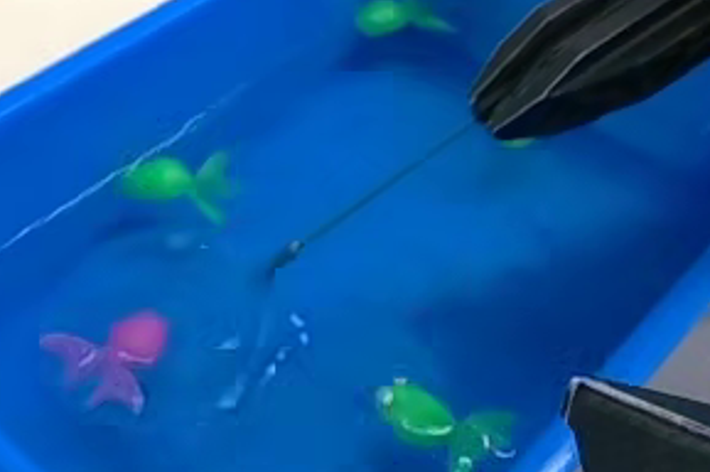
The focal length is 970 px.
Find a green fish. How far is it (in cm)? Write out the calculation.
Position in the image: (163, 180)
Edge pixels: (139, 163), (231, 191)
Span in pixels = √((231 - 139)² + (191 - 163)²) = 96 px
True span ≈ 3.4 cm
Depth = focal length · true span / span in pixels = 970 · 3.4 / 96 = 34.4 cm
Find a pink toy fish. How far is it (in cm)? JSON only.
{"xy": [133, 345], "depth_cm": 29.7}
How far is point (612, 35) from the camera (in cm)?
23.4
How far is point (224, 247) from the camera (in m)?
0.326
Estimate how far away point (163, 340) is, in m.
0.299
